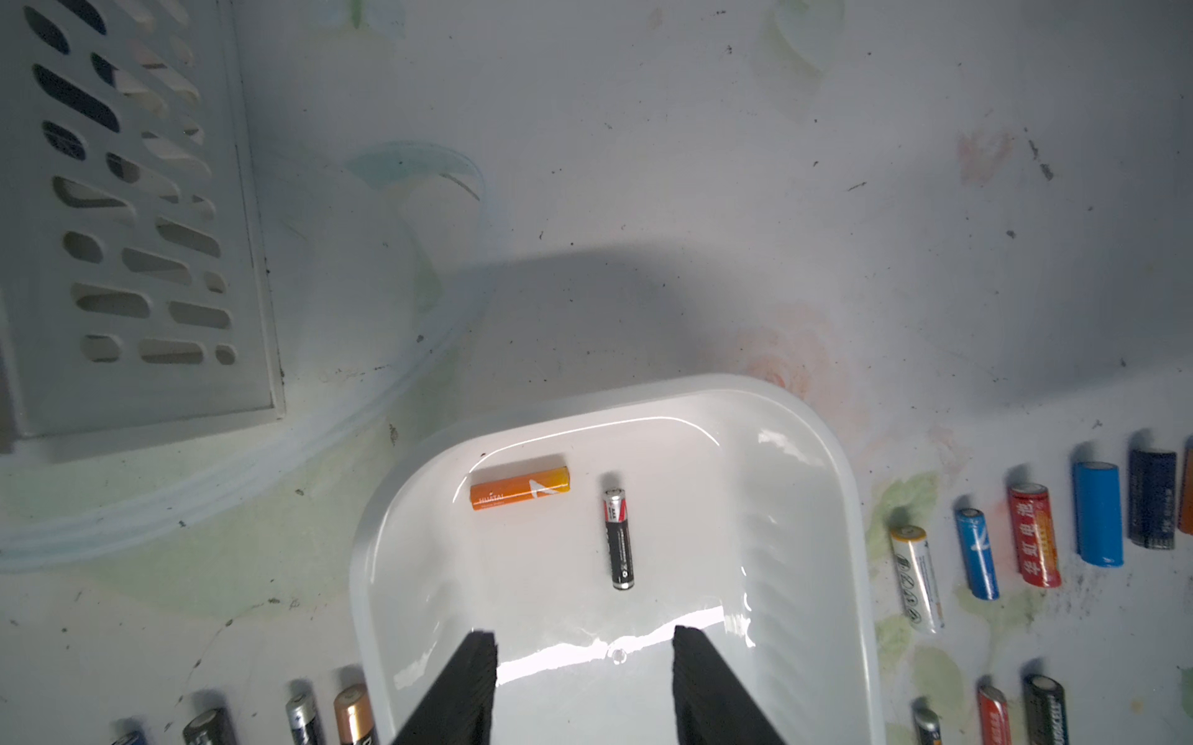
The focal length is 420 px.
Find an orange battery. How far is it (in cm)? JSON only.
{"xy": [548, 482], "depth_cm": 18.3}
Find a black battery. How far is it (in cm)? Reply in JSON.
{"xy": [1041, 689], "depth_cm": 21.9}
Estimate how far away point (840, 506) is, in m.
0.14
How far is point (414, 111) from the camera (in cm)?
17.4
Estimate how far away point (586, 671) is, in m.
0.20
